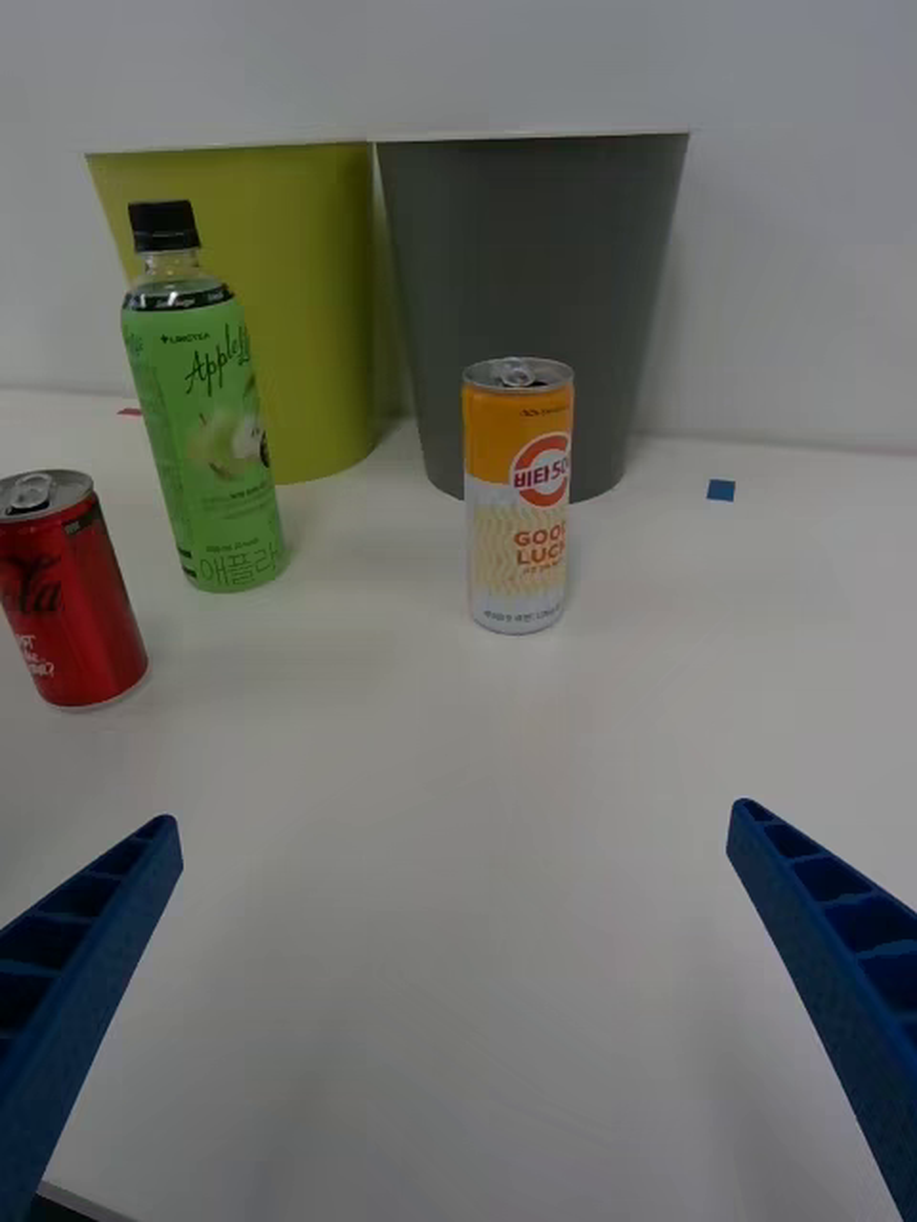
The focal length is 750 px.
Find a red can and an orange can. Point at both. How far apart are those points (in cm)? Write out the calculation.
Red can: pixel (67, 589), depth ≈ 32.7 cm
Orange can: pixel (518, 497), depth ≈ 35.7 cm
Gap across the image ≈ 20.5 cm
Depth gap = 35.7 - 32.7 = 3.0 cm
Distance = √(gap across the image² + depth gap²) = √(20.5² + 3.0²) = 20.7 cm
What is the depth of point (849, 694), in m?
0.35
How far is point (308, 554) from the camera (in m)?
0.49
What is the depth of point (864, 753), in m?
0.32
